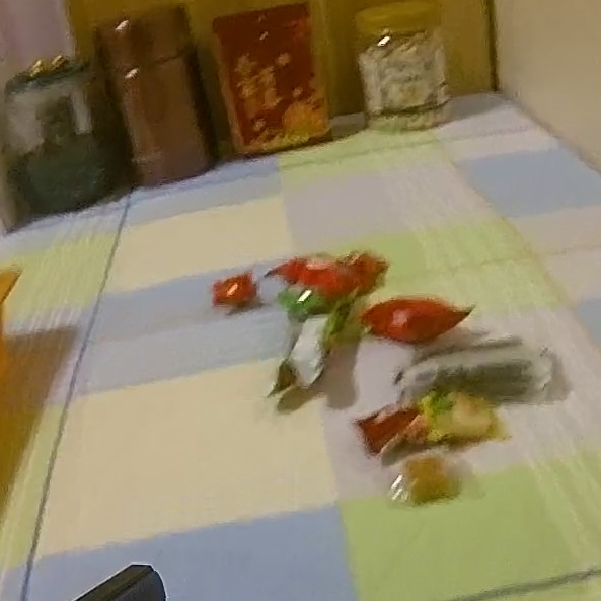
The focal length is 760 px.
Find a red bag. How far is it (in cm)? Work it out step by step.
Pixel: (400, 318)
Opposite edges: (361, 320), (462, 320)
Span in the image = 462 - 361 = 101 px
Real span ~ 6.6 cm
Depth = focal length * real span / span in the image = 760 * 6.6 / 101 = 49.7 cm
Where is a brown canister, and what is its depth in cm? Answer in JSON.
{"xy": [147, 53], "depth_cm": 72.1}
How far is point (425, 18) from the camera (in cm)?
77.7
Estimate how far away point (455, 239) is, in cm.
60.4
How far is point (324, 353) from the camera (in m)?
0.461
